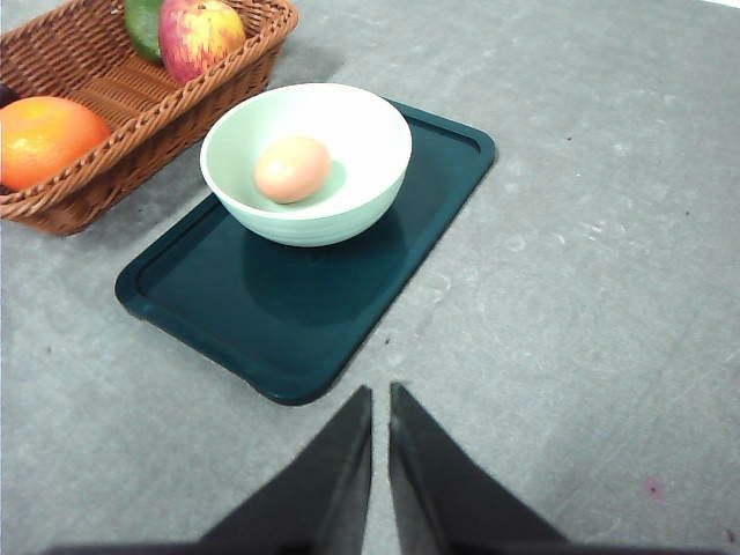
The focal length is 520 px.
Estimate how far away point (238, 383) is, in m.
0.303
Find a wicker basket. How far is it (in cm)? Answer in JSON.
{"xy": [116, 109], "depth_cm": 45.9}
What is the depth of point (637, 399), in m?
0.293
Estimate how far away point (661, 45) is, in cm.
51.5
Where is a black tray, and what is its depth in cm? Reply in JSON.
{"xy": [278, 313], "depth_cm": 32.8}
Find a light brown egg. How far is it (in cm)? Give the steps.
Pixel: (291, 169)
Edge pixels: (259, 190), (325, 146)
Apparent size = √((325 - 259)² + (190 - 146)²) = 79 px
Real size ≈ 5.6 cm
Distance from the camera = focal length · real size / apparent size = 520 · 5.6 / 79 = 36.9 cm
